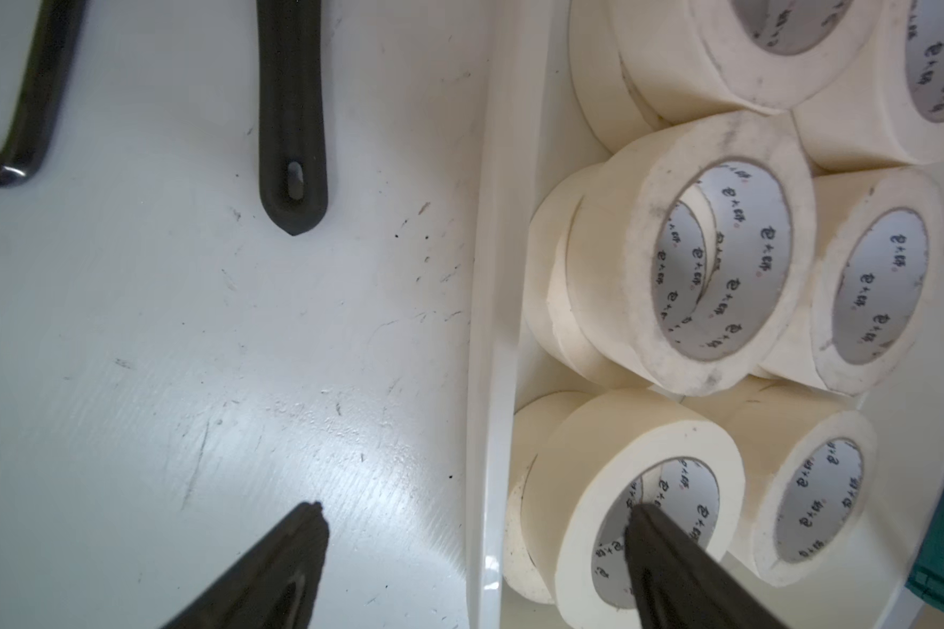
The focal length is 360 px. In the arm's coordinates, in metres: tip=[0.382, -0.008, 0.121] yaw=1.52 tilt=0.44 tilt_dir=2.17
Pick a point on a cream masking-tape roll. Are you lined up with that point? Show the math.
Cream masking-tape roll: pixel (634, 450)
Spot straight below the gripper: (406, 375)
Offset right in the image ~ 0.086 m
Offset up in the image ~ -0.017 m
Image right, in the arm's axes = (cos(yaw), sin(yaw)) = (cos(1.52), sin(1.52)) = (0.051, 0.999)
Image up, in the arm's axes = (-sin(yaw), cos(yaw)) = (-0.999, 0.051)
Move = offset right * image right + offset up * image up = 0.086 * (0.051, 0.999) + (-0.017) * (-0.999, 0.051) = (0.021, 0.085) m
Target = tip + move = (0.382, -0.008) + (0.021, 0.085) = (0.403, 0.077) m
Length of the move = sqrt(0.021**2 + 0.085**2) = 0.088 m
Lined up (within 0.02 m)? 0.088 >= 0.02, so no
